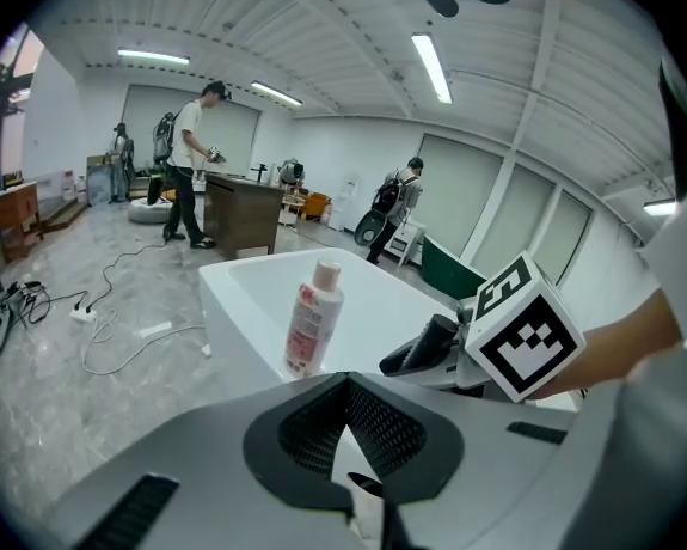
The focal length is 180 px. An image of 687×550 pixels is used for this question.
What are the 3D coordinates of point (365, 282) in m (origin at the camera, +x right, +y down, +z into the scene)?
(0.110, 0.040, 0.920)

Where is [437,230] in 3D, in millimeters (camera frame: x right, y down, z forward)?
(1788, -863, 3166)

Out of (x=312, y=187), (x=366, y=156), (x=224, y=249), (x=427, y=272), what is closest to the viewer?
(x=224, y=249)

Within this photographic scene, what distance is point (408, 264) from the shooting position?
11.786 feet

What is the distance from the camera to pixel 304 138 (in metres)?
4.333

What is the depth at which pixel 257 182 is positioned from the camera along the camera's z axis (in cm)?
152.8

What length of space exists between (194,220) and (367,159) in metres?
3.503

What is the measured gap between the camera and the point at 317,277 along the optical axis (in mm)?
208

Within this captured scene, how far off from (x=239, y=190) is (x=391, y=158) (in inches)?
128.41

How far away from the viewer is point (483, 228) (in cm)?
262.5

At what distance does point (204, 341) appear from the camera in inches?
31.24

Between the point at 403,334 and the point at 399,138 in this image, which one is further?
the point at 399,138

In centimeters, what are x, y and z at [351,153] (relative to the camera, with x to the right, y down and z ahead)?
(18.9, -279.2, 373.0)

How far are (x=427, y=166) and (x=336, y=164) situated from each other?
2116 millimetres

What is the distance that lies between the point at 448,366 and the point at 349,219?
4235mm

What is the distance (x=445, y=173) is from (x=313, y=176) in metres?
3.176

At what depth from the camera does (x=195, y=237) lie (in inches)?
60.50

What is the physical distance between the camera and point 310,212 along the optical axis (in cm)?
417.4

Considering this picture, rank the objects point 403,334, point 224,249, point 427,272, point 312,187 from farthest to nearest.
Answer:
point 312,187
point 427,272
point 224,249
point 403,334

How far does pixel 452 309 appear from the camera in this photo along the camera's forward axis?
7.680 ft

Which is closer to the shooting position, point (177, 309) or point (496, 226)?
point (177, 309)

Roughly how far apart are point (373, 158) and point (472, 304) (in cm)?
423.0
